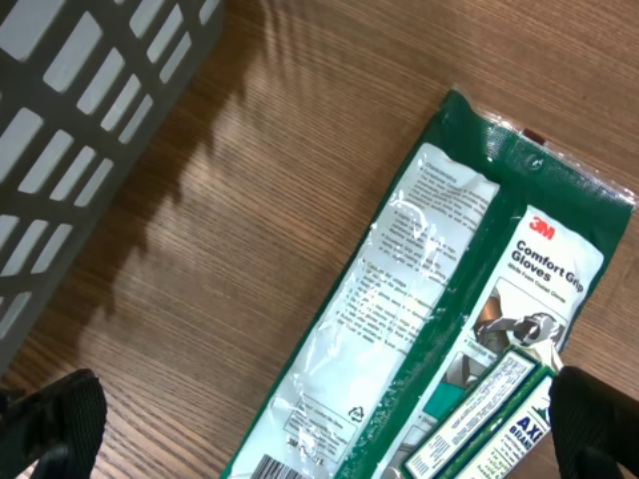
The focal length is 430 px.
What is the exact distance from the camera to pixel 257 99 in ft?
0.873

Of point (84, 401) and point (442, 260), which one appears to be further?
point (442, 260)

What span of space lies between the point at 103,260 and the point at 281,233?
105 mm

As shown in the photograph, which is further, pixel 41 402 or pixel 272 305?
pixel 272 305

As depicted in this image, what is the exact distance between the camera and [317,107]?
26.6cm

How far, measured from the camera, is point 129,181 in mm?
260

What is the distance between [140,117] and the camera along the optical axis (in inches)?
8.42

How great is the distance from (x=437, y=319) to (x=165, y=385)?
0.158 meters

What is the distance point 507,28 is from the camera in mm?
274

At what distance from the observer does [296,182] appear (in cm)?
26.1

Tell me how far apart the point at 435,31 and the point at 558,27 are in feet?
0.266

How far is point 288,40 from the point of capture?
27.0 cm

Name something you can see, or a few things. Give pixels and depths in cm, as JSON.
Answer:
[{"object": "green glove pack", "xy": [463, 331], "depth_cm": 23.4}]

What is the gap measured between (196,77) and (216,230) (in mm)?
96

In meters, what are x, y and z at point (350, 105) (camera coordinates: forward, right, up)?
(0.267, 0.020, 0.083)

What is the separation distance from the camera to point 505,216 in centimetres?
24.4

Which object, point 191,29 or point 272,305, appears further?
point 272,305

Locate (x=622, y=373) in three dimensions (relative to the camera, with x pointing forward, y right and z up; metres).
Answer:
(0.252, 0.182, -0.080)
